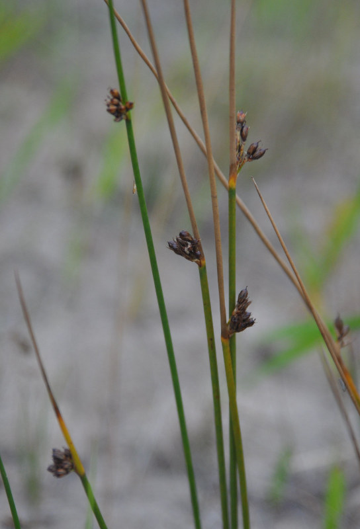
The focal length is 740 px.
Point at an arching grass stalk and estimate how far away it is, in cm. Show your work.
Position in the image: (217, 168)
Edges: (106, 0), (300, 293)
Size in pixels = √((300 - 106)² + (293 - 0)²) = 351 px
Actual size ≈ 9.8 cm
Distance = focal length × actual size / size in pixels = 740 × 9.8 / 351 = 20.7 cm
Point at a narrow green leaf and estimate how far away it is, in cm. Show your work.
Position in the image: (280, 476)
Edges: (273, 504), (288, 446)
Size in pixels = √((288 - 273)² + (504 - 446)²) = 60 px
Actual size ≈ 2.4 cm
Distance = focal length × actual size / size in pixels = 740 × 2.4 / 60 = 29.6 cm
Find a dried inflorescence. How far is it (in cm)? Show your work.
Position in the image: (241, 142)
Edges: (239, 110), (249, 161)
Size in pixels = √((249 - 239)² + (161 - 110)²) = 52 px
Actual size ≈ 1.3 cm
Distance = focal length × actual size / size in pixels = 740 × 1.3 / 52 = 18.5 cm
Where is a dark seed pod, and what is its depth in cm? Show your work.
Position in the image: (241, 314)
Edges: (237, 332), (247, 287)
Size in pixels = √((247 - 237)² + (332 - 287)²) = 46 px
Actual size ≈ 1.2 cm
Distance = focal length × actual size / size in pixels = 740 × 1.2 / 46 = 19.3 cm
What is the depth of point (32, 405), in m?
0.354
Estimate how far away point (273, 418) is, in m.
0.362
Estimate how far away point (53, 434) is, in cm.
34.5
